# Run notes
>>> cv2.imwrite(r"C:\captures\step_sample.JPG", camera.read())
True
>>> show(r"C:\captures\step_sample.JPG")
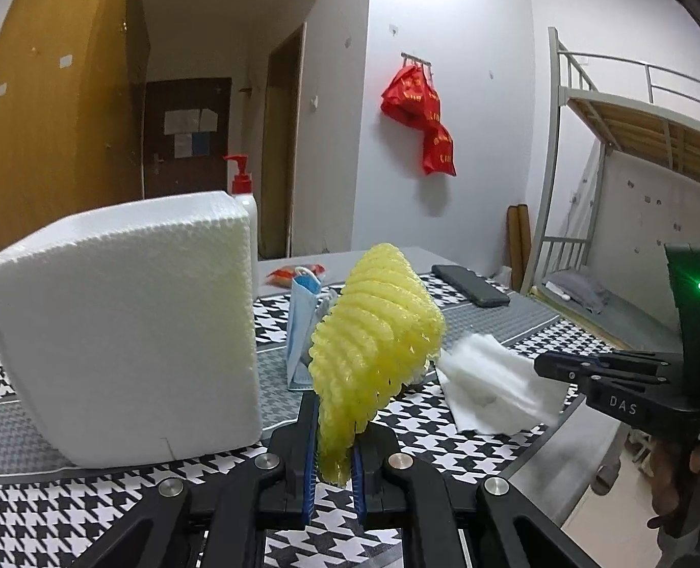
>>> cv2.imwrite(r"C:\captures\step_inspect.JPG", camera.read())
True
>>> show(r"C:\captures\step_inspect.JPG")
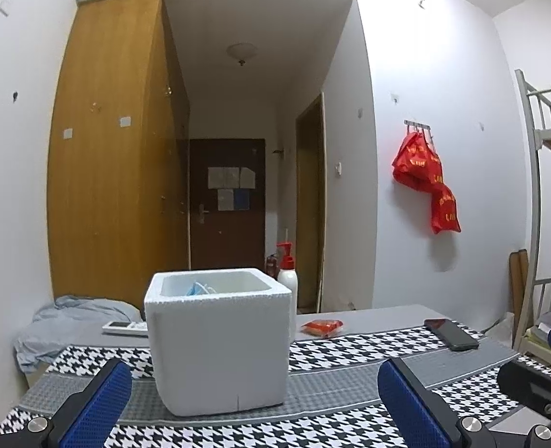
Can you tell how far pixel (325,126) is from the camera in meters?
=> Around 2.37 m
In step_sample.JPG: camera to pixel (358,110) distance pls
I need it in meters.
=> Around 1.36 m
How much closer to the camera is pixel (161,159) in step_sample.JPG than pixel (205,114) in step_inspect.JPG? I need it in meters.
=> 0.99 m
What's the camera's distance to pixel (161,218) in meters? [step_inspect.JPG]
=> Around 2.12 m
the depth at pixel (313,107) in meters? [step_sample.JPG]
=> Around 1.74 m
